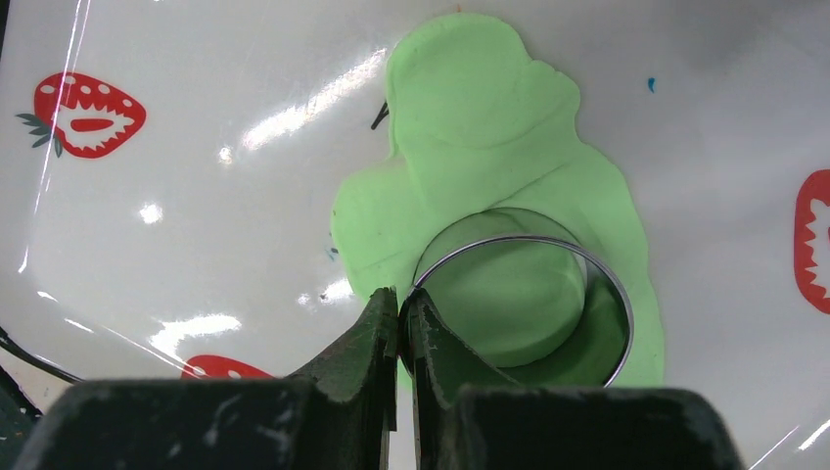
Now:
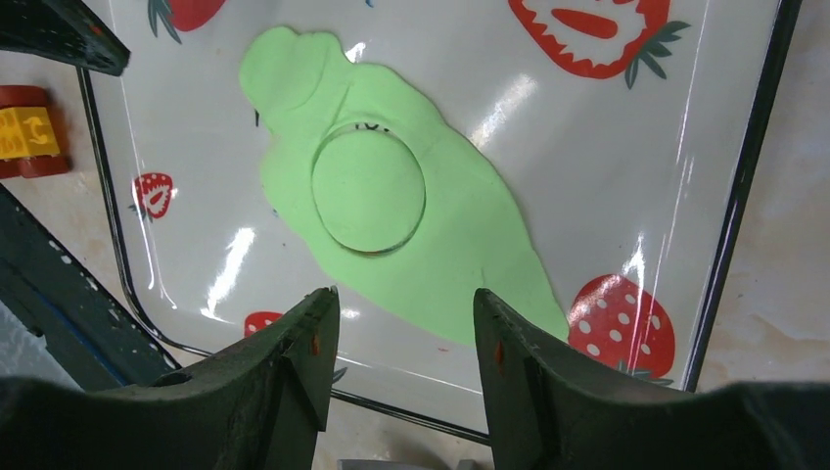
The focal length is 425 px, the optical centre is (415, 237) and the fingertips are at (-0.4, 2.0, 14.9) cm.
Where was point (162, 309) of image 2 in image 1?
[13, 293]
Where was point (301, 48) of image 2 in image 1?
[525, 76]
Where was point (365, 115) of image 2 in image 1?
[562, 212]
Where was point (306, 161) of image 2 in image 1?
[435, 221]
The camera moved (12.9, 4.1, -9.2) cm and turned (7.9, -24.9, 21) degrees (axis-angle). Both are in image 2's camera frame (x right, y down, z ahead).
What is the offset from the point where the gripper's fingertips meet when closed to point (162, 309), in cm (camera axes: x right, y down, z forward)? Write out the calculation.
In image 1: (13, 293)
Lens distortion: small
Without the rotation = (13, 293) rotated by (-7.9, 24.9, -21) degrees = (305, 419)
Parallax in x = 305 − 162 = 143 px
Pixels from centre = 305 − 415 = -110 px
Depth = (focal length × move right − pixels from centre × move ahead) / parallax = (425 × 12.9 − (-110) × (-9.2)) / 143 = (5482.5 − 1012) / 143 = 4470.5 / 143 = 31.3 cm
Right of the camera ≈ -18.8 cm
Down from the camera ≈ 5.4 cm
From the fingertips = (right, down, depth) − fingertips = (-18.8, 5.4, 31.3) − (-0.4, 2.0, 14.9) = (-18.4, 3.4, 16.4) cm
Between the fingers? no
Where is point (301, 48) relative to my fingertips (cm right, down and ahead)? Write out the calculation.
In image 1: (525, 76)
Lens distortion: small
Without the rotation = (525, 76) rotated by (-7.9, 24.9, -21) degrees = (673, 46)
Parallax in x = 673 − 301 = 372 px
Pixels from centre = 673 − 415 = 258 px
Depth = (focal length × move right − pixels from centre × move ahead) / parallax = (425 × 12.9 − 258 × (-9.2)) / 372 = (5482.5 − (-2373.6)) / 372 = 7856.1 / 372 = 21.1 cm
Right of the camera = (x − centre x) × depth / focal length = (301 − 415) × 21.1 / 425 = -5.7 cm
Down from the camera = (y − centre y) × depth / focal length = (48 − 237) × 21.1 / 425 = -9.4 cm
From the fingertips = (right, down, depth) − fingertips = (-5.7, -9.4, 21.1) − (-0.4, 2.0, 14.9) = (-5.3, -11.4, 6.2) cm
Between the fingers? no
